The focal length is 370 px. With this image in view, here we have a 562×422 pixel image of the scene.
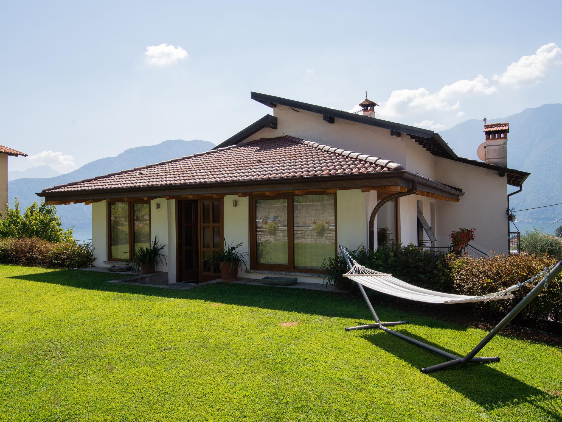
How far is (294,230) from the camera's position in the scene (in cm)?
930

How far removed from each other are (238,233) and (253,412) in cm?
687

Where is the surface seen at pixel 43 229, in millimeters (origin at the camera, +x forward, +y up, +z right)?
(18156, -916, -11748)

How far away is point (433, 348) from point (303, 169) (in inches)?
190

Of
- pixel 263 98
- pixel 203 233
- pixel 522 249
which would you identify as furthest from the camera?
pixel 522 249

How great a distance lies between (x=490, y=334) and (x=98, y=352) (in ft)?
14.7

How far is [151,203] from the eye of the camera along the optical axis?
11.0m

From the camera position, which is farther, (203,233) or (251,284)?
(203,233)

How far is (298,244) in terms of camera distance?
9.26 m

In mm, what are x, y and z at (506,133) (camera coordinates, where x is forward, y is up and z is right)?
(13555, 2863, 8315)

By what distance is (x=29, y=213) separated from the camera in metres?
18.5

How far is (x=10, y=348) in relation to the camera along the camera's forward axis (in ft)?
15.6

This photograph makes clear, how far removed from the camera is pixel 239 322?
5762 mm

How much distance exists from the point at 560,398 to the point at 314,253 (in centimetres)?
598

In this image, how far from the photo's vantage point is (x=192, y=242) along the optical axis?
1112cm

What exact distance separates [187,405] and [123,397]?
0.65m

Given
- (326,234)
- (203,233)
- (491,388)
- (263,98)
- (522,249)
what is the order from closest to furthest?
(491,388) → (326,234) → (203,233) → (263,98) → (522,249)

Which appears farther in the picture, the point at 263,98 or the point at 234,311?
the point at 263,98

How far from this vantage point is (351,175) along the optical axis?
7340mm

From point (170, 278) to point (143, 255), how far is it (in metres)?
1.01

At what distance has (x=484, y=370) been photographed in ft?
13.2

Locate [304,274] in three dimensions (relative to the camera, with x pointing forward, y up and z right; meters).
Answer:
(9.01, -1.57, 0.58)
